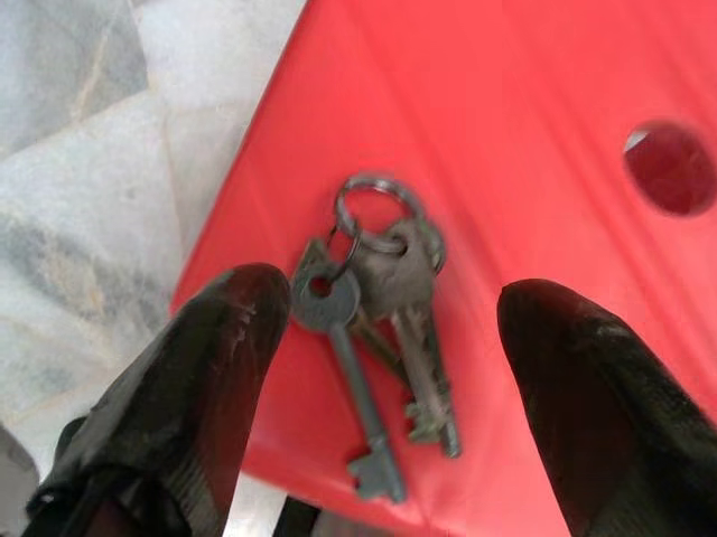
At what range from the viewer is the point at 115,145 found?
0.60m

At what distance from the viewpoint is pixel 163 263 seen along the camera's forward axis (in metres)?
0.57

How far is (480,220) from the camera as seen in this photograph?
134 millimetres

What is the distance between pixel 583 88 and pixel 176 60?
0.62 m

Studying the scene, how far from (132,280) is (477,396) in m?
0.54

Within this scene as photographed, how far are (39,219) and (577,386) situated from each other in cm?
67.3

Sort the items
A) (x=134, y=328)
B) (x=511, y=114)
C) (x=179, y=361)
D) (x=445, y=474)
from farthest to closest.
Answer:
(x=134, y=328)
(x=511, y=114)
(x=445, y=474)
(x=179, y=361)

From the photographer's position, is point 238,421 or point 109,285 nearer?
point 238,421

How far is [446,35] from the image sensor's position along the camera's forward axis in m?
0.15

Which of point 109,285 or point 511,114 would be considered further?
point 109,285

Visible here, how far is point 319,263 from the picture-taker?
129 millimetres

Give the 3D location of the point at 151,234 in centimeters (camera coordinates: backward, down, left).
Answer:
(-57.7, -3.7, 25.7)

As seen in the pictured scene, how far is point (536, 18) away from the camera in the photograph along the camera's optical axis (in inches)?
5.84

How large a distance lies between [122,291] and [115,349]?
0.236 feet

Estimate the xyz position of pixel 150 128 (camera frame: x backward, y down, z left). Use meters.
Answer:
(-0.604, -0.182, 0.270)

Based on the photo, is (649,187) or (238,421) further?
(649,187)

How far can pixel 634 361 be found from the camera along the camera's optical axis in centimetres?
6.4

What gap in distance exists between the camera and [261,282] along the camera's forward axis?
87mm

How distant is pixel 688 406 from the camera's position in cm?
5.8

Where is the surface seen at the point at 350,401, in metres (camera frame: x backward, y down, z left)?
(-0.123, 0.038, 0.000)

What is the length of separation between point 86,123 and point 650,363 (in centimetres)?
70.0

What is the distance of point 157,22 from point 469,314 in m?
0.69

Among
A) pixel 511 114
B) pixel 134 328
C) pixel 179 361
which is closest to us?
pixel 179 361
